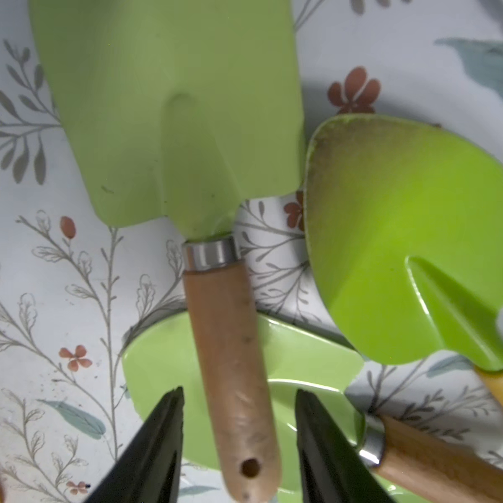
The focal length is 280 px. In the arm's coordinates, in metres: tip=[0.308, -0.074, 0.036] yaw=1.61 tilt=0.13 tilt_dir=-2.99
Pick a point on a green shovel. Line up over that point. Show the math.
Green shovel: at (174, 109)
Where the gripper would land: (244, 401)
Gap right in the picture ≈ -0.023 m
Gap up in the picture ≈ 0.087 m
Picture right, in the arm's axes = (cos(yaw), sin(yaw)) = (cos(1.61), sin(1.61)) = (-0.039, 0.999)
Picture up, in the arm's axes = (-sin(yaw), cos(yaw)) = (-0.999, -0.039)
Move = gap right × picture right + gap up × picture up = -0.023 × (-0.039, 0.999) + 0.087 × (-0.999, -0.039) = (-0.086, -0.026) m
Target = tip + move = (0.308, -0.074) + (-0.086, -0.026) = (0.222, -0.100) m
Distance to move = √((-0.086)² + (-0.026)²) = 0.090 m
Lined up before moving (within 0.02 m)? 0.090 ≥ 0.02, so no
